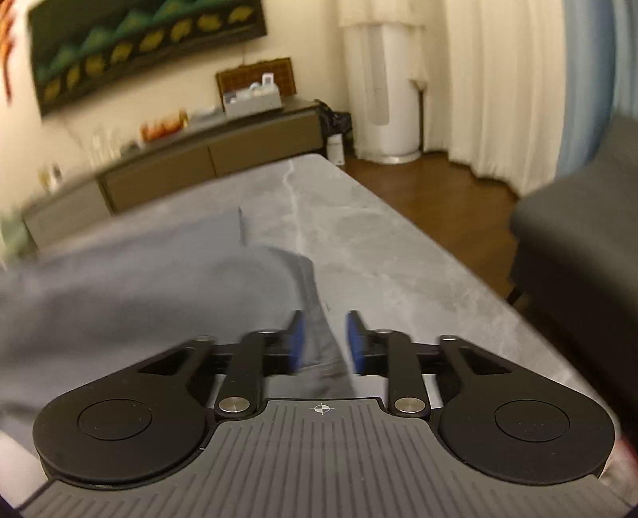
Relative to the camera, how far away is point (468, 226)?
117.8 centimetres

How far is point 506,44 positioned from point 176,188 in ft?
5.874

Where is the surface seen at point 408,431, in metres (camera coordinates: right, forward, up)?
(0.017, 0.052, -0.036)

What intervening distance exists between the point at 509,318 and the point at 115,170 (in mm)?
1610

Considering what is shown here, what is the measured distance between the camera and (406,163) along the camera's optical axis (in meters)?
1.742

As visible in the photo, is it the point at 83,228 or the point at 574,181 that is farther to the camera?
the point at 83,228

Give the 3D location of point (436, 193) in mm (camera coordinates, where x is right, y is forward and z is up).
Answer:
(574, 1429, 323)

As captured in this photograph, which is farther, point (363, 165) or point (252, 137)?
point (363, 165)

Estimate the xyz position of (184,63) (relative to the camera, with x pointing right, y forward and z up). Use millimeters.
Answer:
(-807, 1325, 1117)

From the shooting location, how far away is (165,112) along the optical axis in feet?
4.703

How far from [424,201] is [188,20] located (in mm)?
1614

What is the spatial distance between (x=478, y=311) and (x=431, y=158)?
5.816 feet

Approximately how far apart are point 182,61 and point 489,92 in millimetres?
1699

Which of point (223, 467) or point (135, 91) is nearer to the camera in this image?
point (223, 467)

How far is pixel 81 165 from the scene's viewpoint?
51.94 inches

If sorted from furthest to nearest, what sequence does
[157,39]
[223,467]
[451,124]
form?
[451,124], [157,39], [223,467]

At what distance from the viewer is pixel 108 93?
119.5cm

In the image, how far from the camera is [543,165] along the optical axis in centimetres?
110.5

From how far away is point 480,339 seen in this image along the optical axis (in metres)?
0.218

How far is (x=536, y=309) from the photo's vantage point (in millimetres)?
759

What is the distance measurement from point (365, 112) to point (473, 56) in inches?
28.86

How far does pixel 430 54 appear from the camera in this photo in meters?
1.380

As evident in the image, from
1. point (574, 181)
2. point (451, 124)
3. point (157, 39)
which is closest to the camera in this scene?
point (574, 181)
